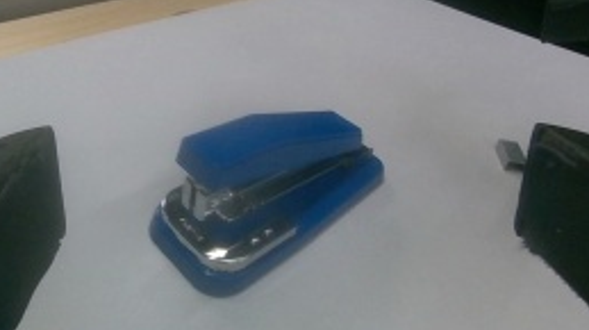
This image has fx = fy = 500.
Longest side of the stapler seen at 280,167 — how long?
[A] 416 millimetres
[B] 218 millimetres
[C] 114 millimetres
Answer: C
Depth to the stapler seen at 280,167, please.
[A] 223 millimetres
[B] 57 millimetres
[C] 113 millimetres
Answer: A
